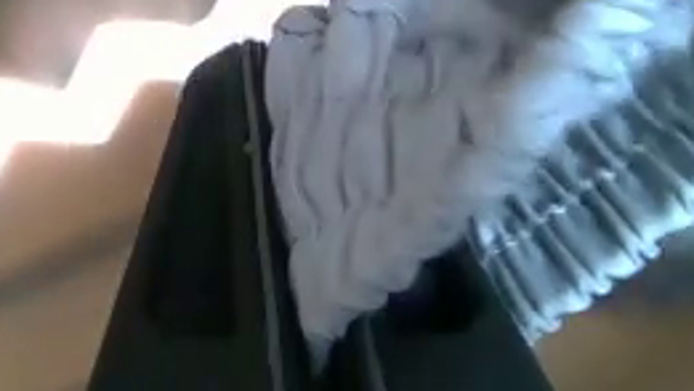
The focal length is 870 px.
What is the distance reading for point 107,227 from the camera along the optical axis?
3.044 ft

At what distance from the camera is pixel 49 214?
92.9cm

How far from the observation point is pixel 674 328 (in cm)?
94.1

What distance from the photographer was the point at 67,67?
0.986 meters

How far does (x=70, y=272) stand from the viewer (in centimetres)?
89.8

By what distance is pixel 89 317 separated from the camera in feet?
2.875

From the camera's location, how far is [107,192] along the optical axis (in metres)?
0.950
